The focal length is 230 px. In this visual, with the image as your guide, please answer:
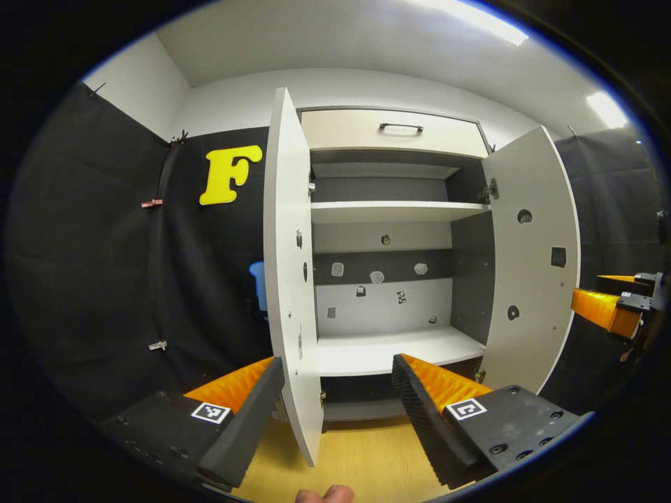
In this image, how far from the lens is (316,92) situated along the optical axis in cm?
107.3

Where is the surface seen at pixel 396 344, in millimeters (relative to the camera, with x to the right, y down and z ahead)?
(202, 346, 660)

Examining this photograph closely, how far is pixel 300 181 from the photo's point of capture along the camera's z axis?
364 mm

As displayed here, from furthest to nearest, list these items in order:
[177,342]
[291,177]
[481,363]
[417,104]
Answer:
[417,104], [177,342], [481,363], [291,177]

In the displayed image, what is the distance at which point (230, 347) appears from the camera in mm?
849

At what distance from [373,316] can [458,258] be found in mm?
396

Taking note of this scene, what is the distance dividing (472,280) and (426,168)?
0.44 m

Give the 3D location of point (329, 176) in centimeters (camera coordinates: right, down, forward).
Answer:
(-2.1, -29.9, 74.3)

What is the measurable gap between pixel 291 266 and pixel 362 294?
21.52 inches

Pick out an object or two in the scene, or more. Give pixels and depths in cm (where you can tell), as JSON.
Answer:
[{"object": "white shoe cabinet", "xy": [391, 209], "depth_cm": 53.2}, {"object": "dark handle", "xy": [401, 125], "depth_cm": 47.9}, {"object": "floor", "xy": [370, 461]}]

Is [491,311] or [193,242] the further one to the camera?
[193,242]

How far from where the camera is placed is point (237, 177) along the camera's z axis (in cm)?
87.6

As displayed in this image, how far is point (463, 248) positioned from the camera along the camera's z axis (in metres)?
0.68

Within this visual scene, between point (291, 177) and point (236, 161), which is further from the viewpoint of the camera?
point (236, 161)

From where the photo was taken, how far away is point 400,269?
785 mm

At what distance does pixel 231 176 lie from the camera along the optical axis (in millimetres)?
872

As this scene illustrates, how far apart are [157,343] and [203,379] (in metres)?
0.32

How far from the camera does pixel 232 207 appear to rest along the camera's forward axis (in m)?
0.87
